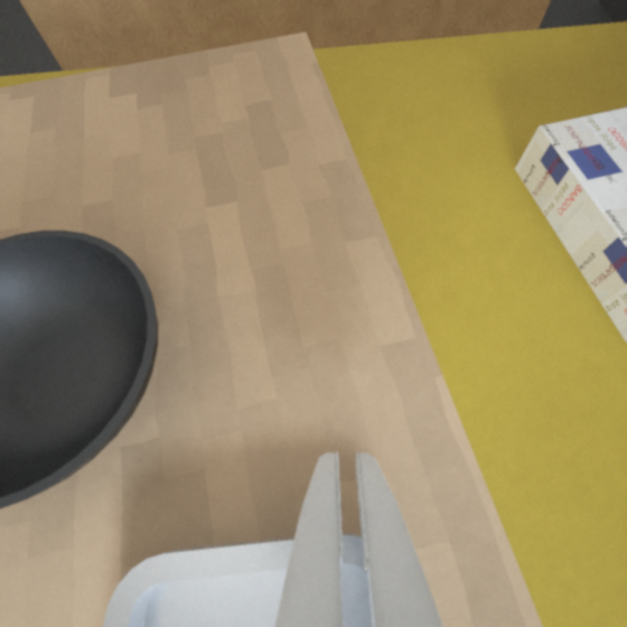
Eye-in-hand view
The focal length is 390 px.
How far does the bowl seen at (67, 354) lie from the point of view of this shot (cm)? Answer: 15.9cm.
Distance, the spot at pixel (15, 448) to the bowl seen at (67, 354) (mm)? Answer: 38mm.
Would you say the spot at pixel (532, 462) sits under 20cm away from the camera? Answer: Yes.
